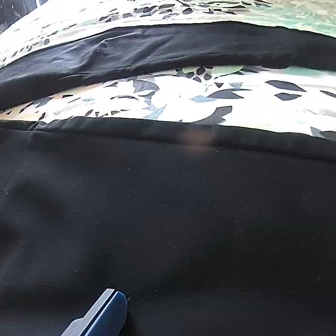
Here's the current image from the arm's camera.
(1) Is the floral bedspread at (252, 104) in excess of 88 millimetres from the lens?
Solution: Yes
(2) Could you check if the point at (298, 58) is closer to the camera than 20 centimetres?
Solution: No
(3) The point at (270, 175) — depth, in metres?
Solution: The depth is 0.141 metres.
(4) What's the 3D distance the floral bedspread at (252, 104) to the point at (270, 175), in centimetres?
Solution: Estimated: 8.3 centimetres.
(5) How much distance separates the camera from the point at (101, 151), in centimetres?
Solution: Approximately 17.3 centimetres.
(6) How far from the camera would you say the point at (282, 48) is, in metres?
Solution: It's 0.279 metres away.
